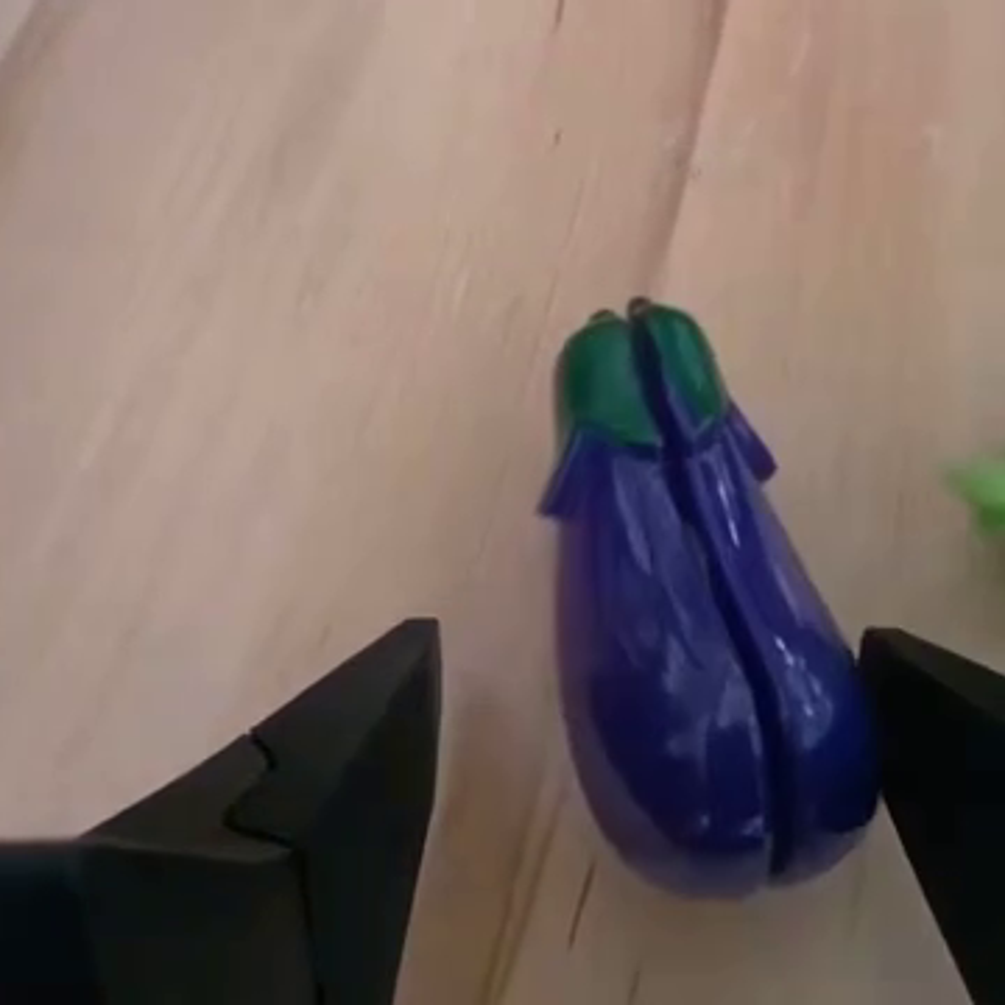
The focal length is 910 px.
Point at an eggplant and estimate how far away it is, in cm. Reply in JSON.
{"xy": [704, 657], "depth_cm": 9.5}
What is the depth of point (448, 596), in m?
0.133
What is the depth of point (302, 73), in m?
0.174
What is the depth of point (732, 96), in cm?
16.3
